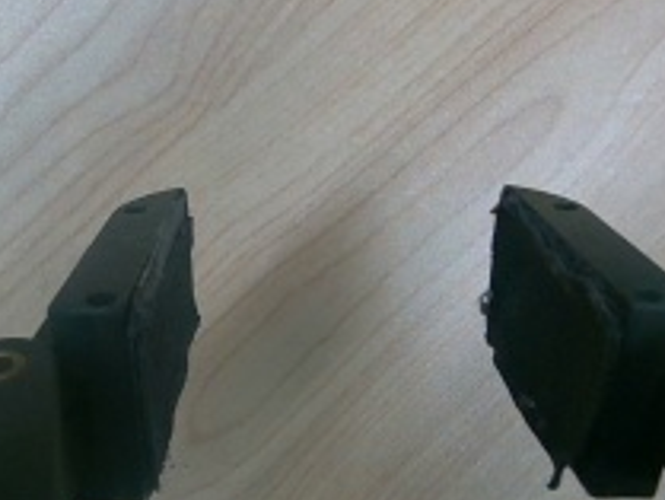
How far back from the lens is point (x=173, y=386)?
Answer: 4 in
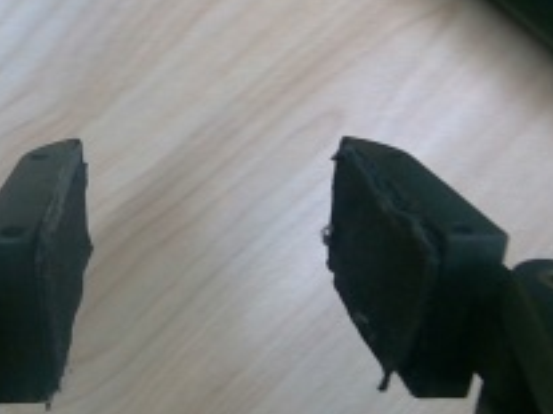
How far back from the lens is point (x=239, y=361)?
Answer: 7 in
